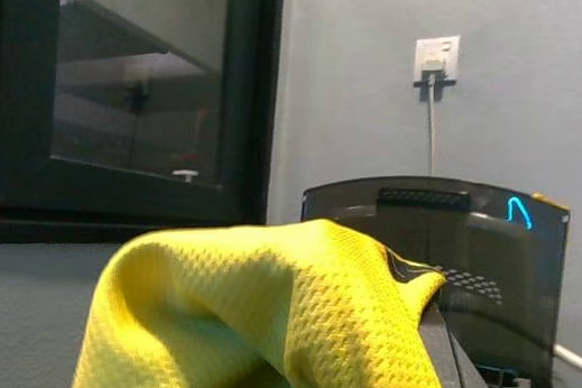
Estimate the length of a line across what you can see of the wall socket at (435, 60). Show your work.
Physical size ≈ 7.8 cm
Endpoints: (415, 60), (456, 60)
Size in the image = 456 - 415 = 41 px
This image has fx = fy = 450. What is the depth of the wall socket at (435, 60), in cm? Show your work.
Distance = focal length · physical size / size in the image = 450 · 7.8 / 41 = 85.6 cm
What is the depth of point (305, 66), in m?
0.976
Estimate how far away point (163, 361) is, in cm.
7.9
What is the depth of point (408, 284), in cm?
8.7
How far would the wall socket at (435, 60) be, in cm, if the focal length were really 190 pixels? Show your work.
Distance = focal length · physical size / size in the image = 190 · 7.8 / 41 = 36.1 cm
